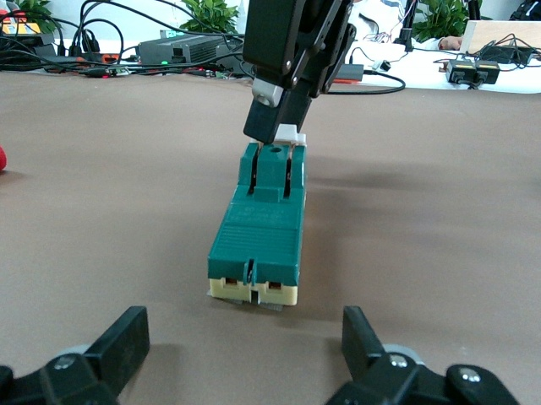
- Give me the range from the camera to the narrow green rectangular load switch near column 258, row 239. Use cm. Roughly is fine.
- Maybe 17 cm.
- Give me the range from the camera to the surface at column 136, row 239. Use cm. Roughly is fine.
- Maybe 21 cm.
- Give me the range from the camera to the surface at column 468, row 62. Use cm. Roughly is fine.
- Maybe 66 cm.
- Give me the range from the camera to the surface at column 516, row 117. Use cm. Roughly is fine.
- Maybe 44 cm.
- Give me the range from the camera to the surface at column 227, row 160. Use cm. Roughly is fine.
- Maybe 32 cm.
